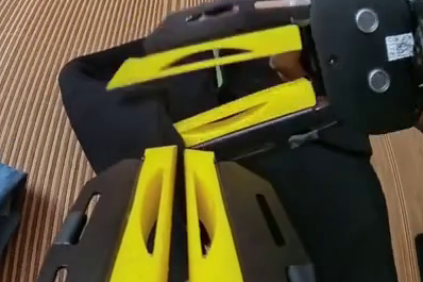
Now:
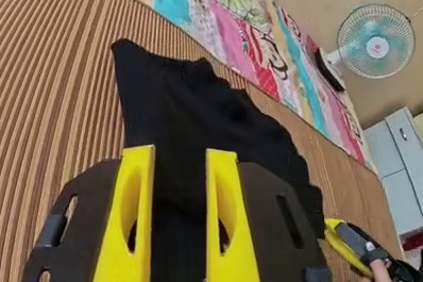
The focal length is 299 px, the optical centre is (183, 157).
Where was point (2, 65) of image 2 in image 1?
[121, 37]
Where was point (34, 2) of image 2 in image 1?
out of view
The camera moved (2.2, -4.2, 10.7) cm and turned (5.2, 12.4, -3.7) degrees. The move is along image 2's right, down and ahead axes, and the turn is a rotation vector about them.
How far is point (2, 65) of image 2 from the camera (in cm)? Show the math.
Same point in image 1: (121, 37)
Lens distortion: too large to triangulate
Estimated depth ≈ 24.5 cm
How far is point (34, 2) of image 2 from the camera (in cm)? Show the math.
Same point in image 1: out of view, so can't triangulate
Estimated depth ≈ 30.0 cm
